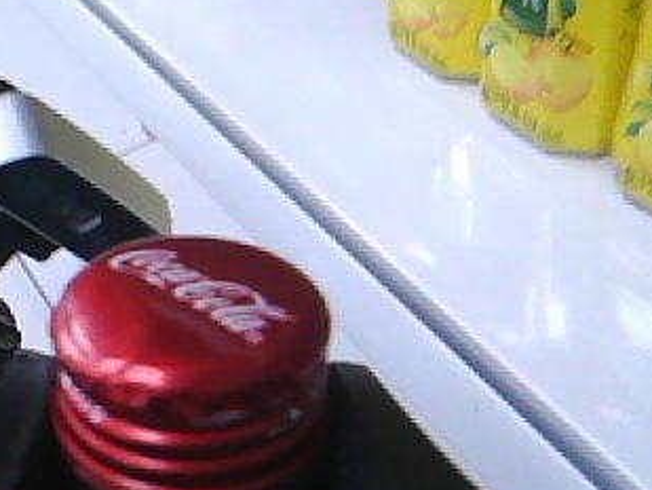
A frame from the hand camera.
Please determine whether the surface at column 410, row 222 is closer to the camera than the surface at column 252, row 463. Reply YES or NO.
NO
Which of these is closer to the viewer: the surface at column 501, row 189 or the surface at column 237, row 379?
the surface at column 237, row 379
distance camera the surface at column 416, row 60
43.7 cm
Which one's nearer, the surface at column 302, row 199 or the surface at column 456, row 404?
the surface at column 456, row 404
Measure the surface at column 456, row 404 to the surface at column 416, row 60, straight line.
16.1 cm
